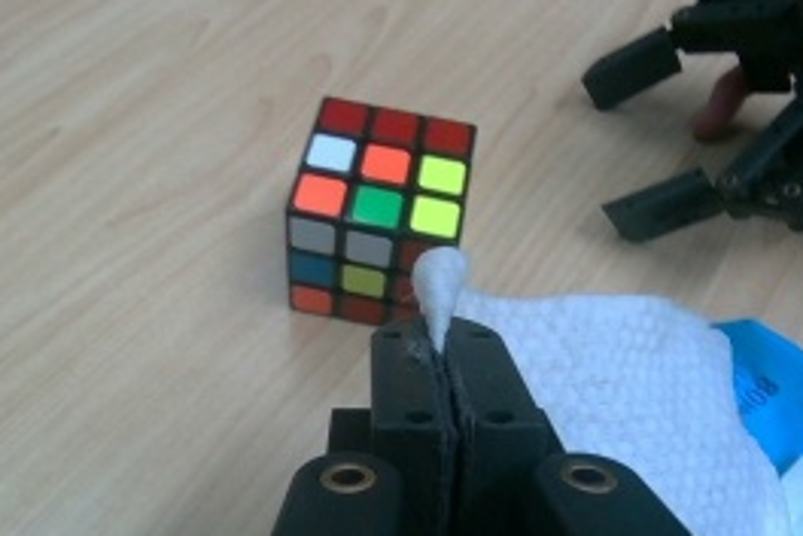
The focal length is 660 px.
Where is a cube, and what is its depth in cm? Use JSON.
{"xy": [384, 175], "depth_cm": 21.6}
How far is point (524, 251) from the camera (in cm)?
27.7
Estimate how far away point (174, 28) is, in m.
0.33
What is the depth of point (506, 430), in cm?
7.8
